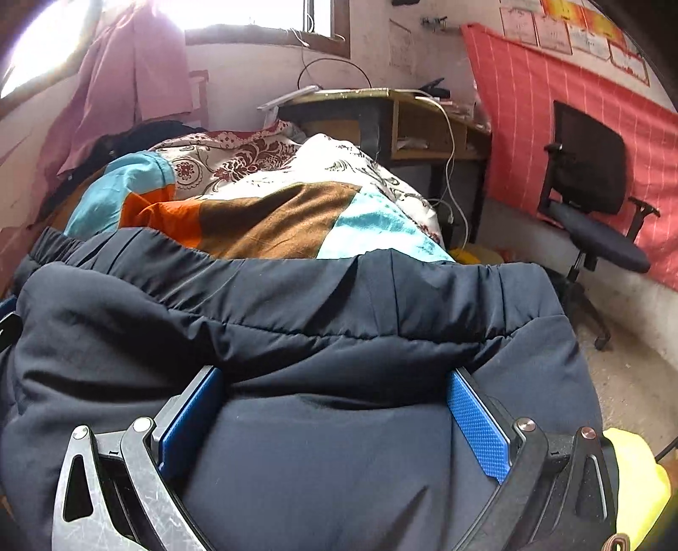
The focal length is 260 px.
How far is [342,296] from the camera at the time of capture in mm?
112

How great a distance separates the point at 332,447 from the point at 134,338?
9.8cm

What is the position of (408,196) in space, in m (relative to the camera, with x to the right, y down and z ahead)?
(0.106, -0.143, 0.355)

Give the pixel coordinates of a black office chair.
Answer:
(593,178)

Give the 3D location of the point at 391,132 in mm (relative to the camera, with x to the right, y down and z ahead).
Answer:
(113, -328, 449)

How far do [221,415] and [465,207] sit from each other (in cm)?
150.1

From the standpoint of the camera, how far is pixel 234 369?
10.4 centimetres

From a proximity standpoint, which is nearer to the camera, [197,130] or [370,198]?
[370,198]

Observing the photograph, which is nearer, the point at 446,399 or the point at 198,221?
the point at 446,399

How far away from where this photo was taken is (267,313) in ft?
0.356

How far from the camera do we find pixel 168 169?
29.4cm

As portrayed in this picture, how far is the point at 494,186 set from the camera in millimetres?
1105

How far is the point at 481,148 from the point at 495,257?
613 mm

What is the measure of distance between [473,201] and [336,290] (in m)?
1.413

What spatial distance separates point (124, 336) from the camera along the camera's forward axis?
8.9 cm

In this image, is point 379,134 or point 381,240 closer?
point 381,240

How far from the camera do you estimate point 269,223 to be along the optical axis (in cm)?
21.3

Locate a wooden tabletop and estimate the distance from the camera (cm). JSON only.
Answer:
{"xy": [374, 93], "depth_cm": 37.9}

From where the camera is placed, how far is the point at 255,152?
0.453 meters
